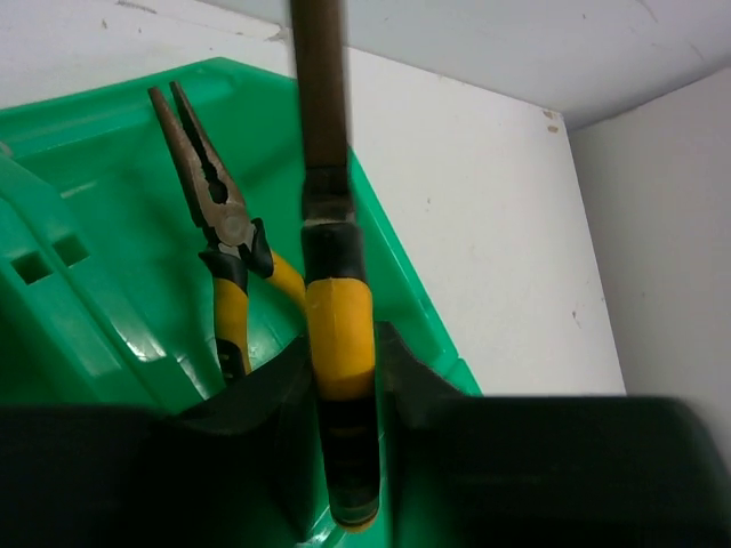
<question>What's the range from the camera to the spot at pixel (166, 128)? In meters, please. A rough figure will do. Just the number.</question>
<answer>0.16</answer>
<question>How far back from the spot at pixel (537, 477) is the spot at pixel (74, 182) along the optical axis? In meters, please. A rough figure will do. Just the number.</question>
<answer>0.15</answer>
<question>Can you tell how far the spot at pixel (597, 365) is from the camera? In meters, please. A rough figure will do. Just the number.</question>
<answer>0.52</answer>
